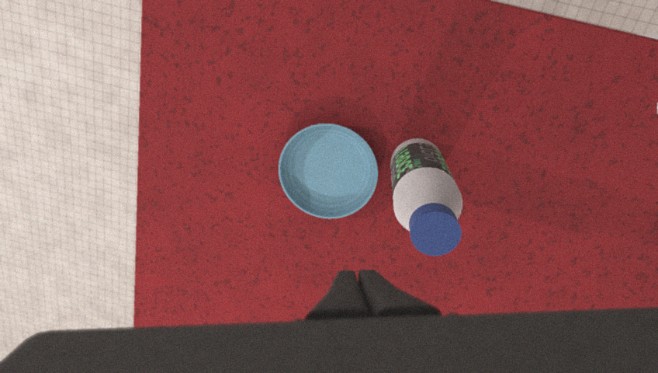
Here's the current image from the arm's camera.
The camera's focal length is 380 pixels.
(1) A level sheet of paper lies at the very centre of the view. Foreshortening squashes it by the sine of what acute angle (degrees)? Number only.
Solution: 67
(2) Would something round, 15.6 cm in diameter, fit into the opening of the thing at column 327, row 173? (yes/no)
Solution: no
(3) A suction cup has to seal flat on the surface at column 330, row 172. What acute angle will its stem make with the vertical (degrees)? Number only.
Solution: 0
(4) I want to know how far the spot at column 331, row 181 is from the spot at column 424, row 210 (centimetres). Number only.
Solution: 15.4
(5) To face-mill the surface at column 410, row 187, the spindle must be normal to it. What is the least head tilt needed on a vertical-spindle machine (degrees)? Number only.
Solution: 69
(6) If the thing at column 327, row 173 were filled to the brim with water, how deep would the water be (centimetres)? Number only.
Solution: 1.4
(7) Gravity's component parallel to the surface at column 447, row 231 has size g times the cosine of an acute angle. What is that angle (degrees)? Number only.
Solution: 90
